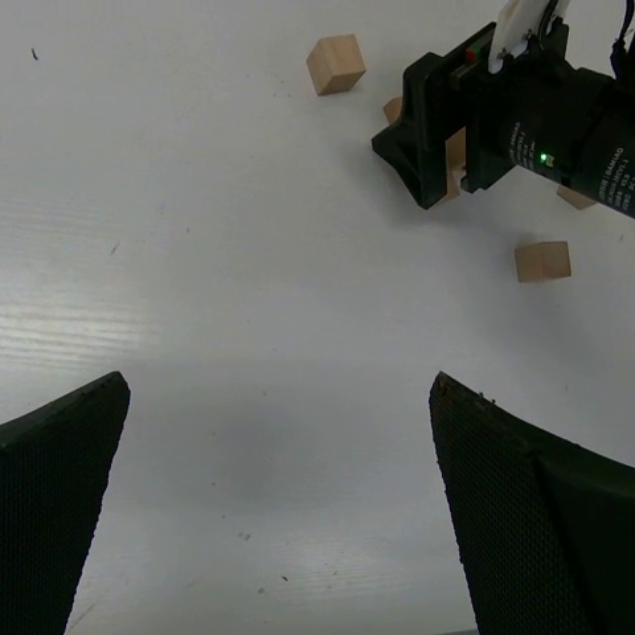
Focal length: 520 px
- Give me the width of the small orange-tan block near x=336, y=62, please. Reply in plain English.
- About 4.0 centimeters.
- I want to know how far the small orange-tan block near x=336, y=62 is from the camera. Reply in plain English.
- 37.3 centimeters from the camera.
